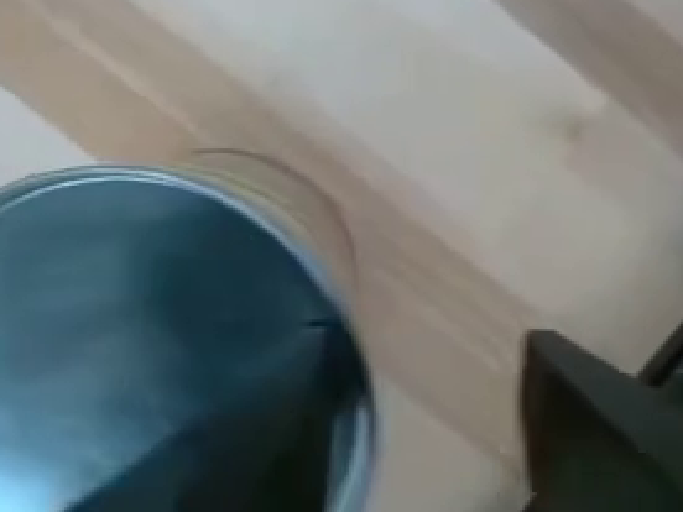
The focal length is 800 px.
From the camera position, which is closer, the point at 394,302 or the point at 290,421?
the point at 290,421

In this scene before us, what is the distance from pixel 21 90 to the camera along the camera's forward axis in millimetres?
188

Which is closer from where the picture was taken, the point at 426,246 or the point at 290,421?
the point at 290,421

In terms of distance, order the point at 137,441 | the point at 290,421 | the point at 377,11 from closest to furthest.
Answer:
the point at 290,421 < the point at 137,441 < the point at 377,11

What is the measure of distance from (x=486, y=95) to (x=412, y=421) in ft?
0.276

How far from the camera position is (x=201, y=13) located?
184 mm

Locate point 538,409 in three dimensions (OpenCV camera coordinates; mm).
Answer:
(23, 18, 95)

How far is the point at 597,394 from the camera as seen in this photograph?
0.275ft

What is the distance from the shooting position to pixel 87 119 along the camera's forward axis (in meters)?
0.190

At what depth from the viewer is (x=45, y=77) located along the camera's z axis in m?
0.188

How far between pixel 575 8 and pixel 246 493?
0.156 metres

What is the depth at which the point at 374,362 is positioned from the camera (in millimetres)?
203

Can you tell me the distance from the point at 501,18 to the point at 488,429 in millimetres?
102

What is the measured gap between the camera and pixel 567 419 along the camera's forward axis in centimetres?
8.6

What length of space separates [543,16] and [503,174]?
38 millimetres

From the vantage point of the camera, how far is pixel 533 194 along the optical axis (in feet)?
0.634

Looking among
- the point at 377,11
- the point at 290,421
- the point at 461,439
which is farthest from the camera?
the point at 461,439

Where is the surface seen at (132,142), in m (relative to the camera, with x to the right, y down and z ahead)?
(-0.050, -0.027, 0.191)

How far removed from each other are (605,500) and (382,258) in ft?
0.400

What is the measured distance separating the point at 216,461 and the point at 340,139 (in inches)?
5.12

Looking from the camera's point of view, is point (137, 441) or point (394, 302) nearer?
point (137, 441)

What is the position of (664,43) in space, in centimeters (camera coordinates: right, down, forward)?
(7.6, -5.0, 18.6)

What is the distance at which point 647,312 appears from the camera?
20.0 cm
